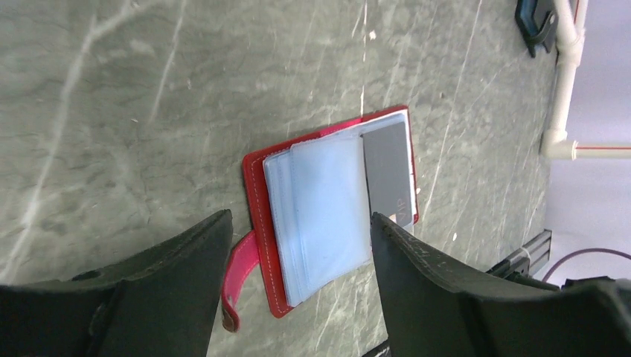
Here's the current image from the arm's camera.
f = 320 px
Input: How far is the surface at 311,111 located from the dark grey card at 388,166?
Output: Approx. 3.1 inches.
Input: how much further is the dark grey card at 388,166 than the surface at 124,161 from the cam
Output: Approx. 4.3 inches.
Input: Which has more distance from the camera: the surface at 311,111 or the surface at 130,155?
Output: The surface at 311,111.
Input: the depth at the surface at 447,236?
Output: Approx. 13.8 inches.
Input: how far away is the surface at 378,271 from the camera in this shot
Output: Approx. 5.2 inches.
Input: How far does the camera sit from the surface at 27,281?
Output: Approx. 4.6 inches.
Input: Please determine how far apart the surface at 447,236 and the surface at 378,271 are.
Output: Approx. 9.8 inches.
